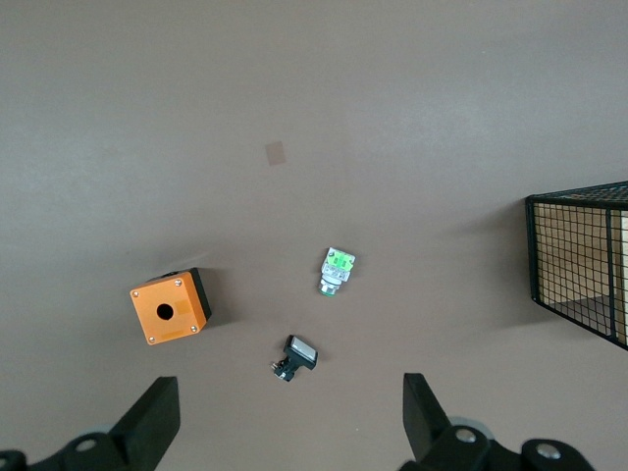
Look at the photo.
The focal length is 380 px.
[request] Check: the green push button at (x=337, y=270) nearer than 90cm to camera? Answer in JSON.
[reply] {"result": true}
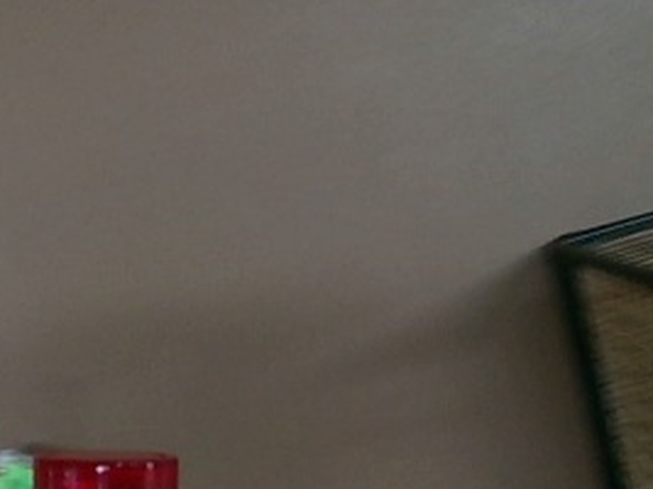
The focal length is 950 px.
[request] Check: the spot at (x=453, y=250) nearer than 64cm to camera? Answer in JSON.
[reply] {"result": true}
